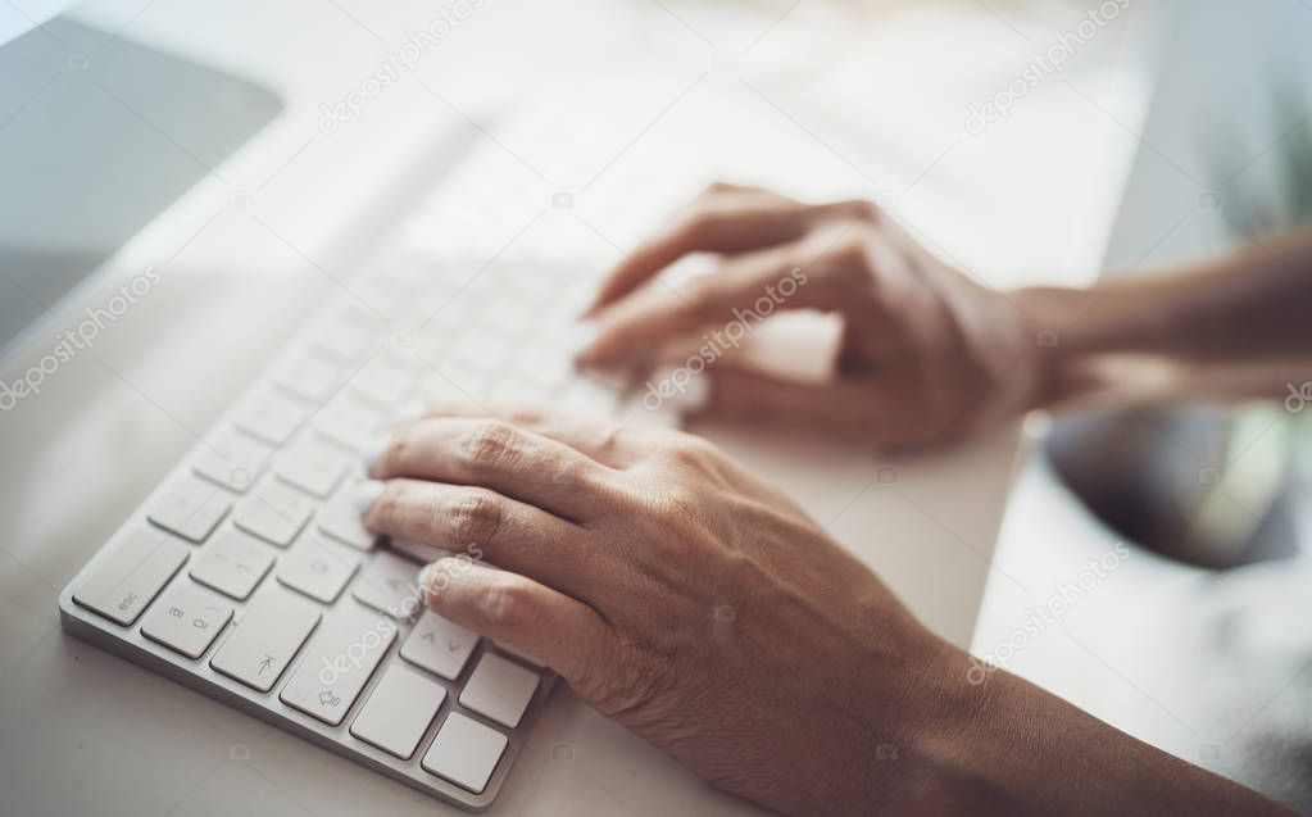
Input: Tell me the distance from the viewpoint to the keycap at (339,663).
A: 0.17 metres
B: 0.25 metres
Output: B: 0.25 metres
